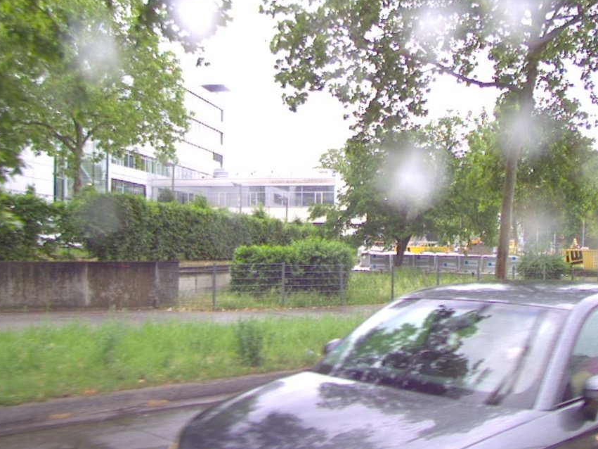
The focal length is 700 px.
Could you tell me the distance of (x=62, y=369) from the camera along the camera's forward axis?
8495 millimetres

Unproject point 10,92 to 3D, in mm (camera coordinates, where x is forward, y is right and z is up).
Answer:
(9311, -3821, 1669)

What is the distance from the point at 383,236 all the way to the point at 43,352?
31135mm

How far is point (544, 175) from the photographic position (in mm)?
17760

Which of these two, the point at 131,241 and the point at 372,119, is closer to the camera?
the point at 372,119

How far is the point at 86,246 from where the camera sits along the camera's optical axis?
19.0 m

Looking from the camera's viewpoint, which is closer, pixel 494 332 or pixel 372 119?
pixel 494 332

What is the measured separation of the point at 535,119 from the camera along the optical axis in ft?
58.6

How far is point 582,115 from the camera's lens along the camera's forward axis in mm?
18126

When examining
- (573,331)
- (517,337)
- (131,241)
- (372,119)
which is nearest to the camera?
(573,331)

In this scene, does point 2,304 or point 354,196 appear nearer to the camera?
point 2,304

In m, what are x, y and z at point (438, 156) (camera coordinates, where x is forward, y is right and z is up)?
(34.43, 6.81, 3.17)

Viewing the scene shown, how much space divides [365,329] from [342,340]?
0.15m

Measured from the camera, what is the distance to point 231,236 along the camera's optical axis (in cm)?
2855

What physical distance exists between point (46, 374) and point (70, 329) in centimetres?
354

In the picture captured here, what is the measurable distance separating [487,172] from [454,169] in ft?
54.1

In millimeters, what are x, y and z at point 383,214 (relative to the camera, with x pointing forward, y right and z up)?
(40564, 4868, 515)

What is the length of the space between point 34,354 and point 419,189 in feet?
91.6

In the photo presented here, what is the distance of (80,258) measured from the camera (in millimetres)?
20115

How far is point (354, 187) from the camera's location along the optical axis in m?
37.3

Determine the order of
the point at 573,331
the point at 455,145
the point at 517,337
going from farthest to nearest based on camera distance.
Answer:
1. the point at 455,145
2. the point at 517,337
3. the point at 573,331

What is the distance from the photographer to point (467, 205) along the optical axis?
116 feet

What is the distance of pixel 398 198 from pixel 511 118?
1553 cm
